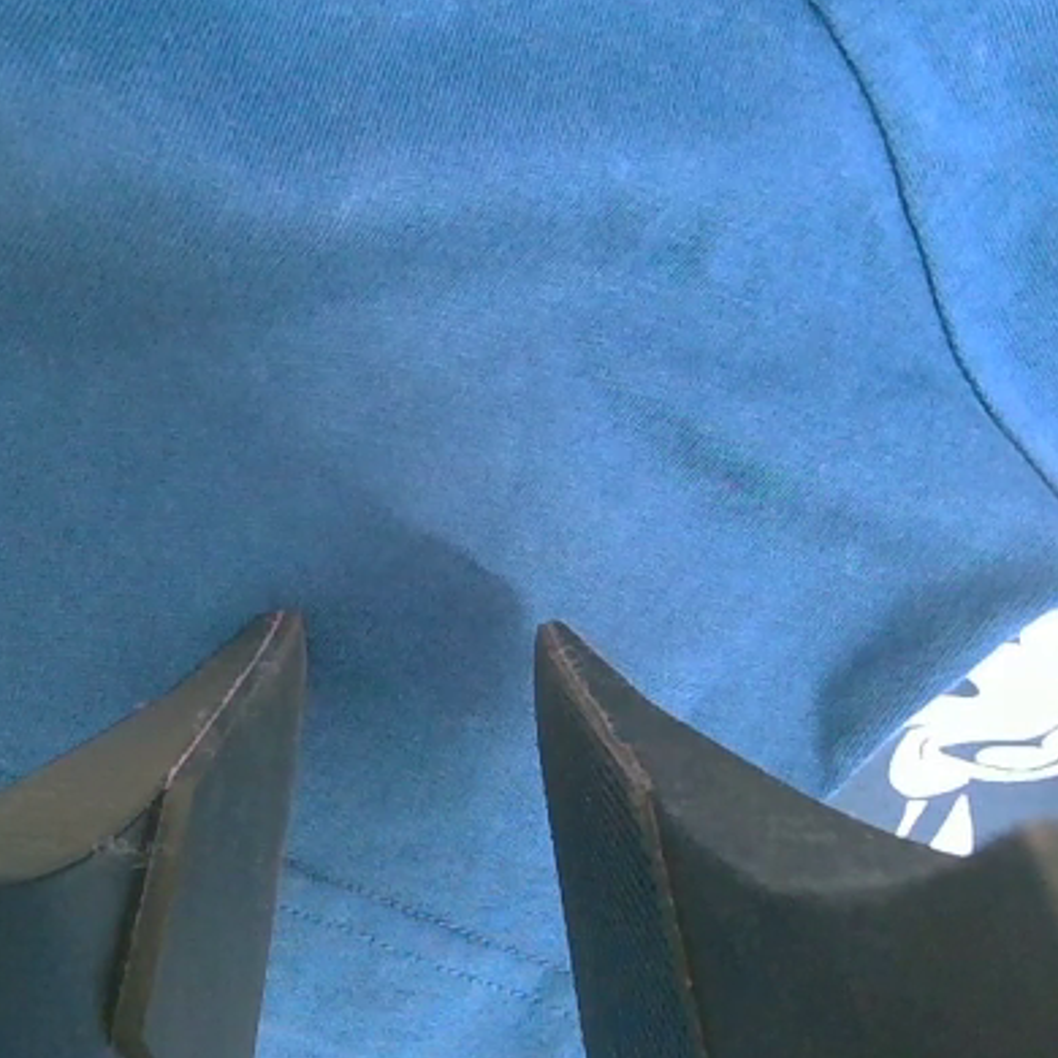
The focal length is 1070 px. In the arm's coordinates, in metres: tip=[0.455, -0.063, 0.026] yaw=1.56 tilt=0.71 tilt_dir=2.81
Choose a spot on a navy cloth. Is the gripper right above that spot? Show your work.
Navy cloth: pixel (755, 267)
Where the gripper would land: (395, 626)
Error right in the picture ~ 0.053 m
Error up in the picture ~ 0.052 m
Picture right, in the arm's axes = (cos(yaw), sin(yaw)) = (cos(1.56), sin(1.56)) = (0.011, 1.000)
Picture up, in the arm's axes = (-sin(yaw), cos(yaw)) = (-1.000, 0.011)
Move = error right * picture right + error up * picture up = 0.053 * (0.011, 1.000) + 0.052 * (-1.000, 0.011) = (-0.051, 0.054) m
New position = tip + move = (0.455, -0.063) + (-0.051, 0.054) = (0.404, -0.009) m
Length of the move = sqrt((-0.051)**2 + 0.054**2) = 0.074 m
Lined up (within 0.02 m)? 0.074 >= 0.02, so no
